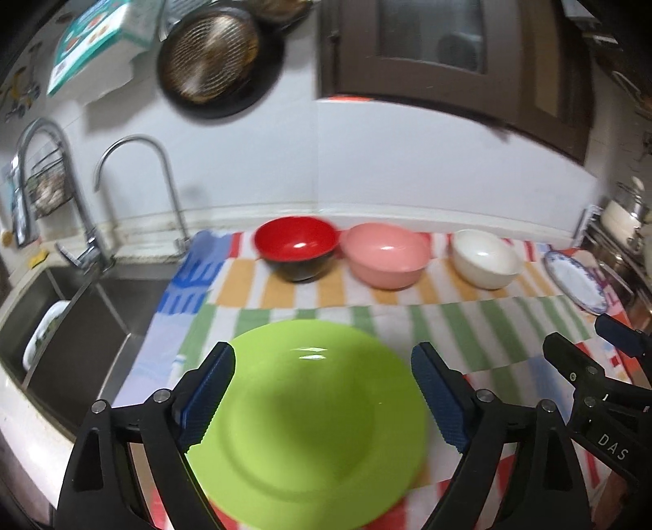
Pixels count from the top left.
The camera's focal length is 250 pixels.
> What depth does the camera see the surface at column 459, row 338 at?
I'd estimate 26.6 centimetres.
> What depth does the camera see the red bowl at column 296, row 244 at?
I'd estimate 37.3 centimetres.
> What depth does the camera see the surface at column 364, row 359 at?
I'd estimate 23.2 centimetres.
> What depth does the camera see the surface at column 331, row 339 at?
I'd estimate 25.0 centimetres.
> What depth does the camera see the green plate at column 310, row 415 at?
I'd estimate 19.8 centimetres.
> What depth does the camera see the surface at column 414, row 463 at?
I'd estimate 14.5 centimetres.
